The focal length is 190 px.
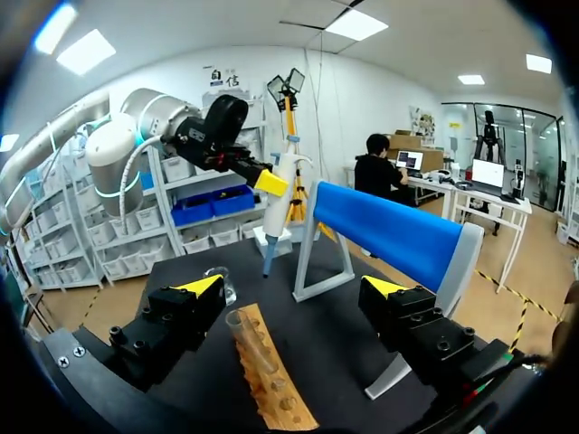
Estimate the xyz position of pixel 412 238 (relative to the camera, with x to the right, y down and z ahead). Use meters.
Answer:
(0.121, 0.028, 0.167)

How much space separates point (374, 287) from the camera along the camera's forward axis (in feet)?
0.28

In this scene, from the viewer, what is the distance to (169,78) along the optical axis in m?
1.54

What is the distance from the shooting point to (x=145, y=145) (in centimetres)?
20.2

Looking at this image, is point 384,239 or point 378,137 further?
point 378,137

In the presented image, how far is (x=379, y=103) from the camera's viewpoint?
277.3 cm

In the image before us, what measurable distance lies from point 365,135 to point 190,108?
10.238 ft

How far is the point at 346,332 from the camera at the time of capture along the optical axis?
1.013 feet

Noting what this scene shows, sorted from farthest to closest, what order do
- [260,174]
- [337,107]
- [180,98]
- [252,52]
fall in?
[337,107] > [252,52] > [180,98] > [260,174]

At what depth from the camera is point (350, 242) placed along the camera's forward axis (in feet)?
6.79

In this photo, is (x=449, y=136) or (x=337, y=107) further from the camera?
(x=449, y=136)

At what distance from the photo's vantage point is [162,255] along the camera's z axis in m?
1.62

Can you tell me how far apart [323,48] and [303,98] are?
0.98 metres

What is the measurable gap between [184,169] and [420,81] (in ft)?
16.59

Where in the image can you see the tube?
(251, 351)

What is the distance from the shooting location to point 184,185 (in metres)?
2.02

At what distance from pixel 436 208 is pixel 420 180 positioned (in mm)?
1690

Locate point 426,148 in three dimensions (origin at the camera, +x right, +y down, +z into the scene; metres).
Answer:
(2.636, -1.236, 2.963)
